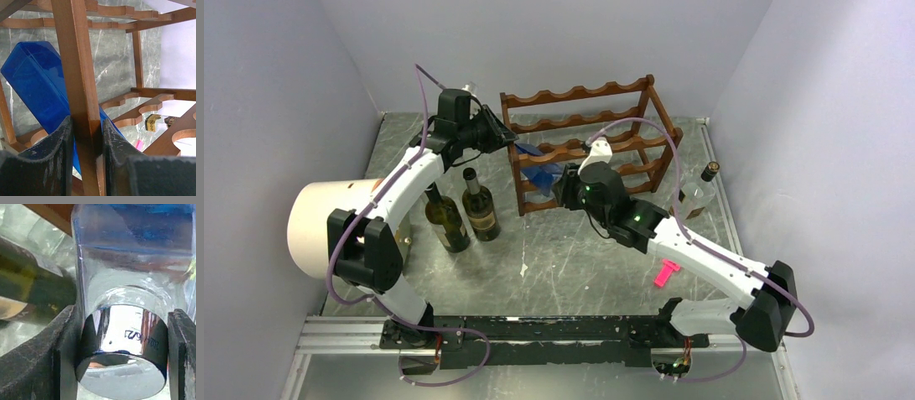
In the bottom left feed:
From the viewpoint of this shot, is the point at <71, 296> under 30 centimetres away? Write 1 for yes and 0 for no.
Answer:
0
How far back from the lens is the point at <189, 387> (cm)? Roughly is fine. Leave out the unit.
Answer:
7
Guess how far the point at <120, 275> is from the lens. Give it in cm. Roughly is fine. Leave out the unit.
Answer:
14
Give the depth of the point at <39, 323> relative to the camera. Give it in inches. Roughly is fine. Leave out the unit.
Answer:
16
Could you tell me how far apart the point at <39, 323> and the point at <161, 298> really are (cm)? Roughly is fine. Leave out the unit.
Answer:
29
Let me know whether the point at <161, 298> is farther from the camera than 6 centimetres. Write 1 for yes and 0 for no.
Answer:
1
